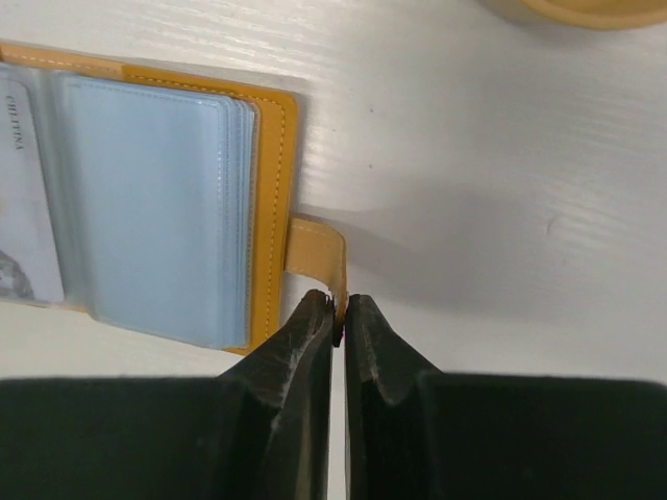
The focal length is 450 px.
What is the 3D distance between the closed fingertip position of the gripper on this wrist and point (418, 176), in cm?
5.1

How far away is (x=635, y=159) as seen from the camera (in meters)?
0.14

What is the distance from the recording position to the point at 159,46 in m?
0.14

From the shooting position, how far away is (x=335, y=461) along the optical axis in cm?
22.3

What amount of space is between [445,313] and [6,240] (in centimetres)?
17.0

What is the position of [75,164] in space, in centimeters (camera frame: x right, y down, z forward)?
(-8.8, -2.9, 15.4)

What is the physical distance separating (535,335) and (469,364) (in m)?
0.03

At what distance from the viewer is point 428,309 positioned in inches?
7.00

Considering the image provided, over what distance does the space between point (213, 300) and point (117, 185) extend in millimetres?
52

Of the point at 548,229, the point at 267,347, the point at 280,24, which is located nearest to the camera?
the point at 267,347

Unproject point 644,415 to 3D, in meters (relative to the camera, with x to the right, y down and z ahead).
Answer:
(0.022, 0.012, 0.031)

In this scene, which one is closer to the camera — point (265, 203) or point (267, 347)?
point (267, 347)

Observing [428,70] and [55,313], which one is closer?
[428,70]

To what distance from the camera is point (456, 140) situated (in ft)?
0.48

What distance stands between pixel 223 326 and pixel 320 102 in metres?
0.09

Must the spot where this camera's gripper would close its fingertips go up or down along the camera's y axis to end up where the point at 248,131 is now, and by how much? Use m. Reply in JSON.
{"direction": "up", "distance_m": 0.056}

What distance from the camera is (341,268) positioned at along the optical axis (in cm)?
16.1

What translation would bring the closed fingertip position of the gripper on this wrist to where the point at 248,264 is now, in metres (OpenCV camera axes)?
(-0.033, -0.013, 0.015)

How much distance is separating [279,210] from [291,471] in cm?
10.3

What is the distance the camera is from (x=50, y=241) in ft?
0.56

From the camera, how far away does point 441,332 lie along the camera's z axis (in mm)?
182

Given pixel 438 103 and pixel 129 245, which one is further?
pixel 129 245

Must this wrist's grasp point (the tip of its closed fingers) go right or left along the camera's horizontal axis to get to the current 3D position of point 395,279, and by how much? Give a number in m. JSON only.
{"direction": "right", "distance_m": 0.022}

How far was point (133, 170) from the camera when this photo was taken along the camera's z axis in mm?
152

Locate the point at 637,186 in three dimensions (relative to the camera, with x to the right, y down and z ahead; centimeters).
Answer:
(10.3, -2.1, 14.8)

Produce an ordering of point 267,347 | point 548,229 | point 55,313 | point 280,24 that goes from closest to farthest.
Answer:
point 267,347 < point 280,24 < point 548,229 < point 55,313

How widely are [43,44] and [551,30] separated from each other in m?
0.16
